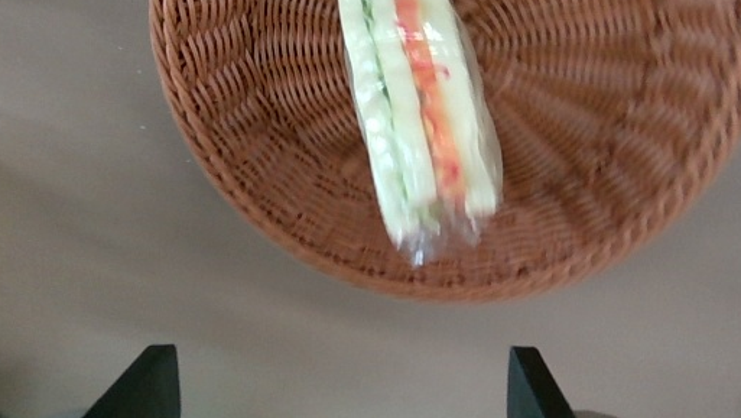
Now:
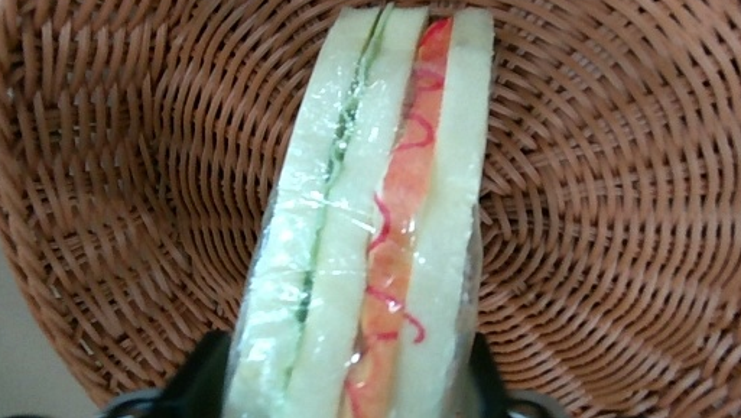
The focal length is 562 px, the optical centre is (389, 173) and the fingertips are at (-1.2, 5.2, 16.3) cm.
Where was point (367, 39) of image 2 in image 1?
out of view
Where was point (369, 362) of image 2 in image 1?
[427, 95]
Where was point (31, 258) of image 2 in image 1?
[231, 179]
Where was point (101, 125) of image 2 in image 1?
[235, 91]
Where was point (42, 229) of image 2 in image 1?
[230, 161]
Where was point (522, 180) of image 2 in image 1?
out of view
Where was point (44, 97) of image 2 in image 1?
[202, 81]
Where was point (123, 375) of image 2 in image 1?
[310, 236]
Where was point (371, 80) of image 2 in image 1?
out of view
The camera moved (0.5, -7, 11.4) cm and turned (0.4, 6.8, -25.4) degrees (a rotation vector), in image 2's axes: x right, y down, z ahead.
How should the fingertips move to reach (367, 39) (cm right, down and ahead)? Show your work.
Same point in image 1: out of view, so can't triangulate
Depth ≈ 15.4 cm
Right of the camera = (x - centre x) · depth / focal length = (367 - 389) · 15.4 / 562 = -0.6 cm
Down from the camera = (y - centre y) · depth / focal length = (39 - 173) · 15.4 / 562 = -3.7 cm
From the fingertips = (right, down, depth) - fingertips = (-0.6, -3.7, 15.4) - (-1.2, 5.2, 16.3) = (0.6, -8.9, -0.9) cm
Between the fingers? no
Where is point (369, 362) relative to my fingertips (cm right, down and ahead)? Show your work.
Same point in image 1: (427, 95)
Lens distortion: small
With the camera's turn undone = (427, 95) rotated by (-0.4, -6.8, 25.4) degrees = (391, 108)
Shift in y = 108 - 362 = -254 px
Pixels from centre = 108 - 173 = -65 px
Depth = (focal length · move down - pixels from centre · move ahead) / shift = (562 · (-7) - (-65) · 11.4) / (-254) = (-3934 - (-741)) / (-254) = -3193 / (-254) = 12.6 cm
Right of the camera = (x - centre x) · depth / focal length = (369 - 389) · 12.6 / 562 = -0.4 cm
Down from the camera = (y - centre y) · depth / focal length = (362 - 173) · 12.6 / 562 = 4.2 cm
From the fingertips = (right, down, depth) - fingertips = (-0.4, 4.2, 12.6) - (-1.2, 5.2, 16.3) = (0.8, -1.0, -3.7) cm
Between the fingers? maybe
